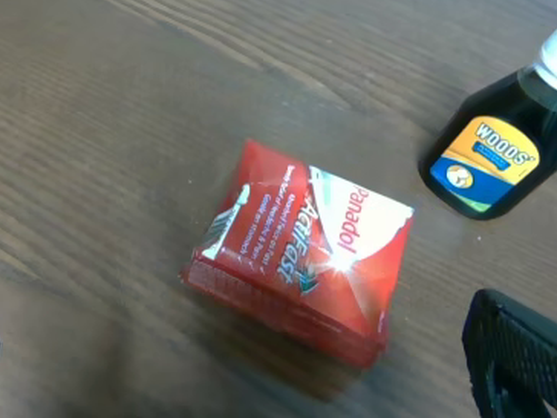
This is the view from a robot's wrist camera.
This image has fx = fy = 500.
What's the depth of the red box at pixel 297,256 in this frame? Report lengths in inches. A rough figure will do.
8 in

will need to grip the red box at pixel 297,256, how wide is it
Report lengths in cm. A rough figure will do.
8 cm

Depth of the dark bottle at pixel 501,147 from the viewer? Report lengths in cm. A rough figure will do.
23 cm

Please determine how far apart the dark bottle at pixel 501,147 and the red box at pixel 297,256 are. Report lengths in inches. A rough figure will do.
5 in

